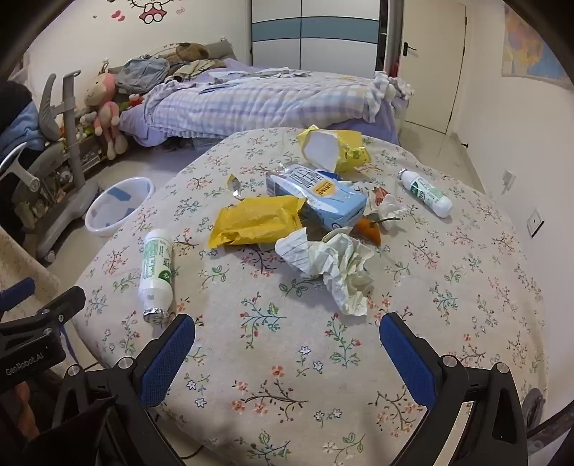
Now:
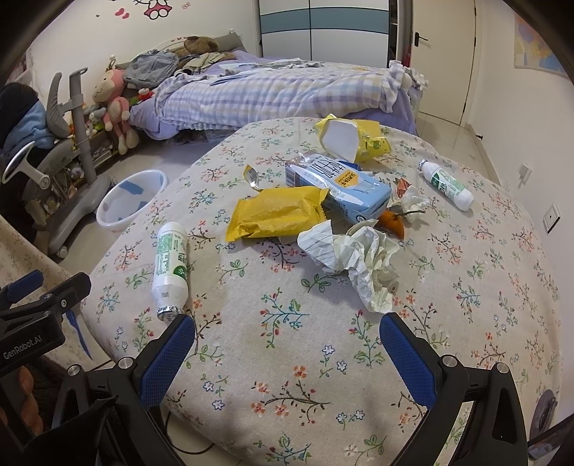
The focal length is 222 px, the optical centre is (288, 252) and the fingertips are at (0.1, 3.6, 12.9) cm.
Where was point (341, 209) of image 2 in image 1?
[318, 217]
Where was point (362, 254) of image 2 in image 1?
[336, 260]
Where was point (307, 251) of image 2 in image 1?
[284, 257]
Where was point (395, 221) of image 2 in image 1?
[372, 228]
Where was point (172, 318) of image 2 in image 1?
[159, 320]
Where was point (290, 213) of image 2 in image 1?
[268, 221]
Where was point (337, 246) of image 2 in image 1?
[311, 252]
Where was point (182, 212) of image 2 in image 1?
[168, 220]
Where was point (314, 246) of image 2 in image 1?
[290, 252]
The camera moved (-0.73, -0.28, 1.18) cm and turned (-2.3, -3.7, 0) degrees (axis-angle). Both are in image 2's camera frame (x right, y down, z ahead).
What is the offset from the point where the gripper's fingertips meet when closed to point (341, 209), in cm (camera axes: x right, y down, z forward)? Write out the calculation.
Same point in image 1: (318, 217)
Lens distortion: small
Corrected for the turn = (318, 217) rotated by (2.3, 3.7, 0) degrees = (333, 207)
Disparity in x = 333 − 341 = -8 px, too small to triangulate
Estimated depth ≈ 21.7 cm
Right of the camera ≈ 5.3 cm
Down from the camera ≈ -4.4 cm
From the fingertips = (right, down, depth) − fingertips = (5.3, -4.4, 21.7) − (0.1, 3.6, 12.9) = (5.2, -8.0, 8.8) cm
Between the fingers? no
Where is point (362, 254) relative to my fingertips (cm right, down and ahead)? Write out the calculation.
Same point in image 1: (336, 260)
Lens distortion: too large to triangulate
Estimated depth ≈ 18.0 cm
Right of the camera ≈ 6.2 cm
Down from the camera ≈ 0.2 cm
From the fingertips = (right, down, depth) − fingertips = (6.2, 0.2, 18.0) − (0.1, 3.6, 12.9) = (6.1, -3.4, 5.1) cm
Between the fingers? no
